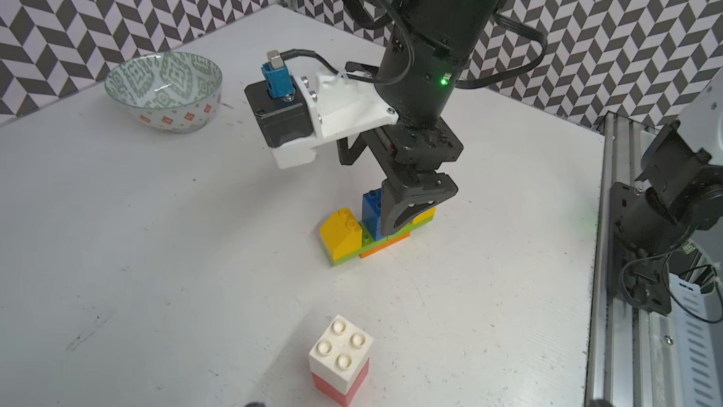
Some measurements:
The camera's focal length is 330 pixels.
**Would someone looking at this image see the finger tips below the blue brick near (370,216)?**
yes

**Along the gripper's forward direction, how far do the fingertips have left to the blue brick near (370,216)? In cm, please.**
22.5cm

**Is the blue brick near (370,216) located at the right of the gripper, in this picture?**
no

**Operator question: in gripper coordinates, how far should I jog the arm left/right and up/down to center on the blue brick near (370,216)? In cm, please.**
left: 3.4cm, down: 5.5cm

